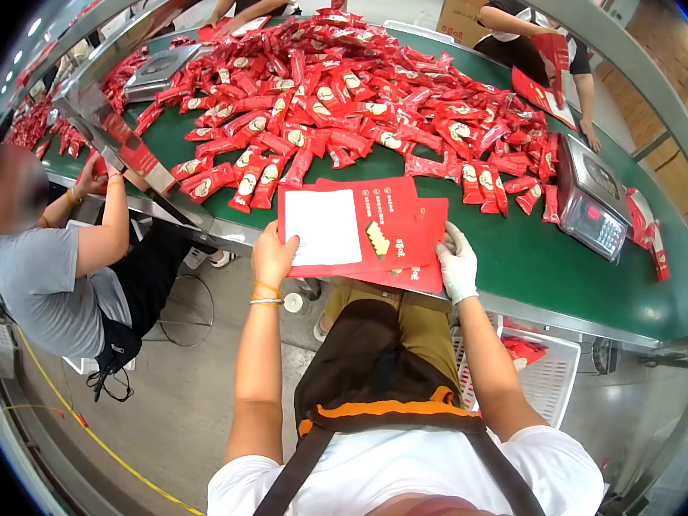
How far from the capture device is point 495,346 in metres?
0.380

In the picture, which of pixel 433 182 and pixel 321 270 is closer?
pixel 321 270

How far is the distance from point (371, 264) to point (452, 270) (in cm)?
15.8

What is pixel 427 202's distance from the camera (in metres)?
0.543

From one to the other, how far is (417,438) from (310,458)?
0.119 meters

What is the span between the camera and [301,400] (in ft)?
1.449

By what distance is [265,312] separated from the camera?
0.398 m

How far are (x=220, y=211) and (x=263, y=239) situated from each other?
7.62 inches

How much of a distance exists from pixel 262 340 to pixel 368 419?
7.93 inches

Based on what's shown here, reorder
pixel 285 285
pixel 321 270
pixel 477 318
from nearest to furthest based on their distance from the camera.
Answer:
pixel 477 318
pixel 321 270
pixel 285 285

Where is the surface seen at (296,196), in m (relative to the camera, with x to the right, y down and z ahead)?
(-0.099, -0.128, 0.534)

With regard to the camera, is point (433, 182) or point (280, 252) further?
point (433, 182)

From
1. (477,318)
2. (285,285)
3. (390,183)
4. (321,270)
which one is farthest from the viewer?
(285,285)

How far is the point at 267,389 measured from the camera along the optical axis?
0.370 m

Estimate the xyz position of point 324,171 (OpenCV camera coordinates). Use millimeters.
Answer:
(-48, -203, 597)

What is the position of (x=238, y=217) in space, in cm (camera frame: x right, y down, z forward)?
(-23.2, -8.8, 54.1)

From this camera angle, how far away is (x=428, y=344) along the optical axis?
1.860ft

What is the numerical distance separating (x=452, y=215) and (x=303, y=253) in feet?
1.128

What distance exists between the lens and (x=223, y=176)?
52.3cm

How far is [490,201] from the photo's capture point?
549mm

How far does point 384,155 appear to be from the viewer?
2.104 feet

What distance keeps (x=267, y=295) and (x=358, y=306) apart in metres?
0.296

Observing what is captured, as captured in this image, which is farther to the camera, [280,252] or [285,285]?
[285,285]
